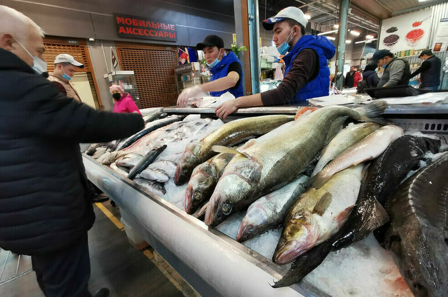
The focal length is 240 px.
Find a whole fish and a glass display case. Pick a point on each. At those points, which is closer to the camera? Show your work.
Whole fish: pixel (280, 158), depth ≈ 73.6 cm
Glass display case: pixel (124, 82), depth ≈ 402.0 cm
Comparison: 73.6 < 402.0
Answer: whole fish
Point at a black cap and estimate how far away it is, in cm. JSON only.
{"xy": [211, 42], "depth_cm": 186.3}
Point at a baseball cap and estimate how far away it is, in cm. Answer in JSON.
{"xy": [285, 15], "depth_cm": 138.4}
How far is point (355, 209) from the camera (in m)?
0.600
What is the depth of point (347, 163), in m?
0.699
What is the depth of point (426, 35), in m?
5.288
